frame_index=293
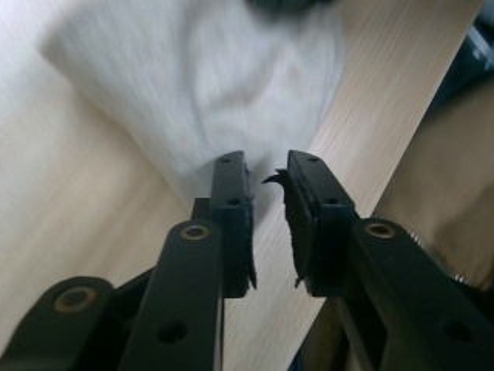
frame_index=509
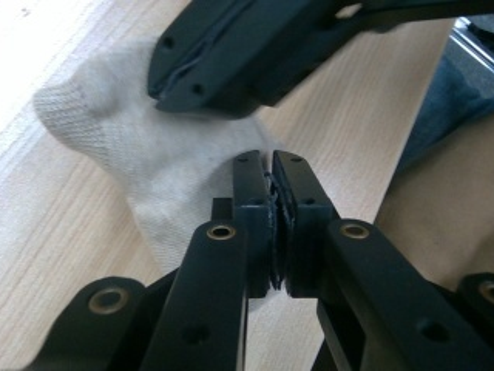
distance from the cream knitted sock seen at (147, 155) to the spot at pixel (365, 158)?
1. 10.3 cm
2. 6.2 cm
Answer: 1
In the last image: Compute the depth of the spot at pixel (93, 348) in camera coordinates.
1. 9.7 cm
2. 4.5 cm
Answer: 2
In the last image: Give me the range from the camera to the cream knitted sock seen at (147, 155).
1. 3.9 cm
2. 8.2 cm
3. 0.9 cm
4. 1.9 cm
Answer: 2
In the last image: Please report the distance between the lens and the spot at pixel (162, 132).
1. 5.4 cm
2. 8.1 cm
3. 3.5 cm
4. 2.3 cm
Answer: 2
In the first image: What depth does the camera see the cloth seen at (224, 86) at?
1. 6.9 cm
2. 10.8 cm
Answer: 2
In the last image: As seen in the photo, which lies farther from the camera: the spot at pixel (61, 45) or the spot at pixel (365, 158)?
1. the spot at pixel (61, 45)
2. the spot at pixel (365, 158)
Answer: 2
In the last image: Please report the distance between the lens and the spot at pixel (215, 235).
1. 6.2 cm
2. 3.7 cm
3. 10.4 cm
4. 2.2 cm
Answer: 1
